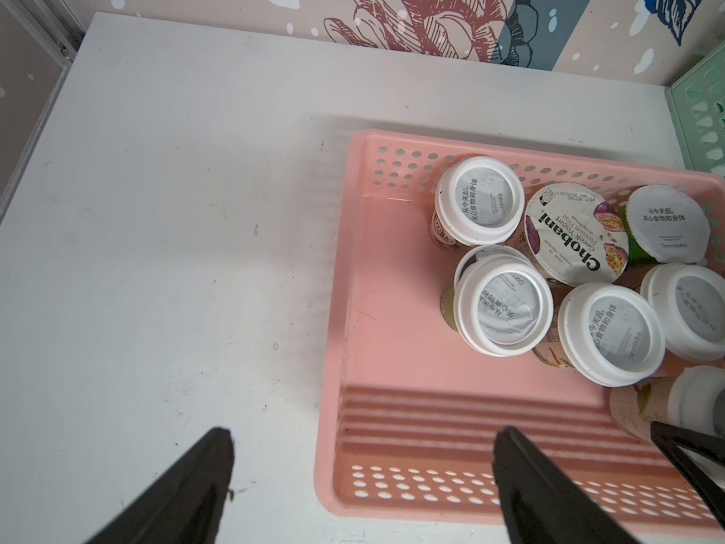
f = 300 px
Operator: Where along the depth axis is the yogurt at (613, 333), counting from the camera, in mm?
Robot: 228
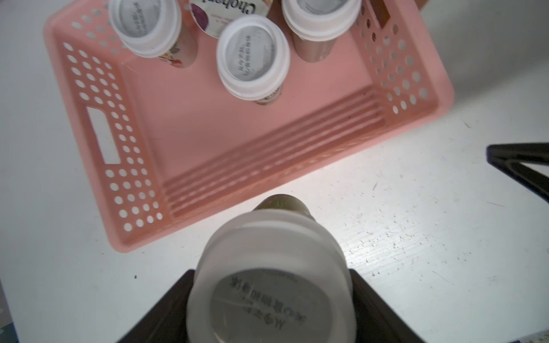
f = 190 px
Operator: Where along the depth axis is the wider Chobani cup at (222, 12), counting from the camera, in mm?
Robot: 207
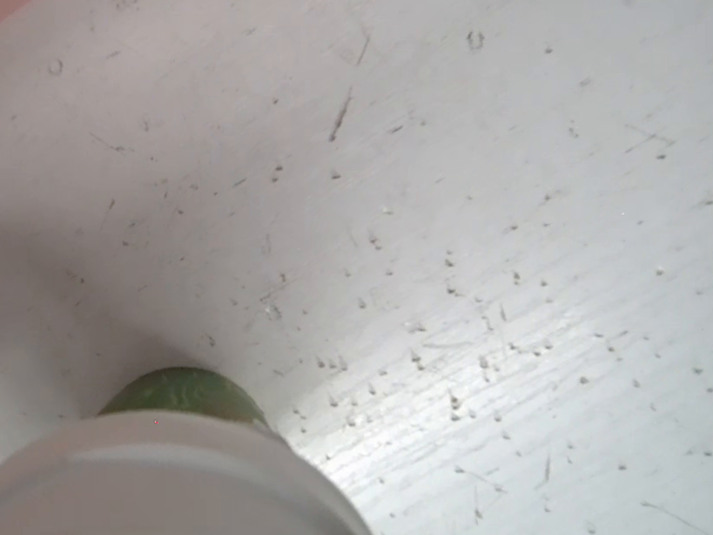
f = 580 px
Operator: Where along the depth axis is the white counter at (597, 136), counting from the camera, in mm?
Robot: 156
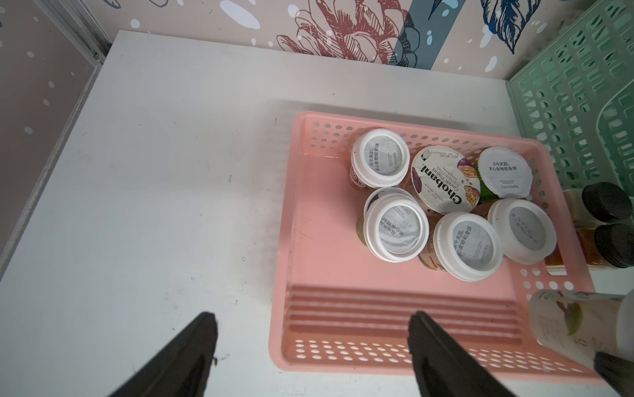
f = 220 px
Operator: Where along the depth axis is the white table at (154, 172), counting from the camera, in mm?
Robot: 320
